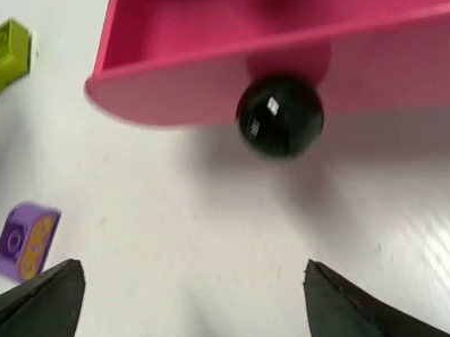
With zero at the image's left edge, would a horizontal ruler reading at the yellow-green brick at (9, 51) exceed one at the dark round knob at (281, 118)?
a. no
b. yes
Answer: a
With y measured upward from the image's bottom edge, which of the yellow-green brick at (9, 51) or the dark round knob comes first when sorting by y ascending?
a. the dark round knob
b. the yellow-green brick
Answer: a
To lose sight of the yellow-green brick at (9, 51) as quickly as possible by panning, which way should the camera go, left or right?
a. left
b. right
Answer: b
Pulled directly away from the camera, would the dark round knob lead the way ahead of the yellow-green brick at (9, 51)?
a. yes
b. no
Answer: b
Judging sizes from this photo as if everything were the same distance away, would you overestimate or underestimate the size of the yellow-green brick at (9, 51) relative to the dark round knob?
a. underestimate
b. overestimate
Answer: a
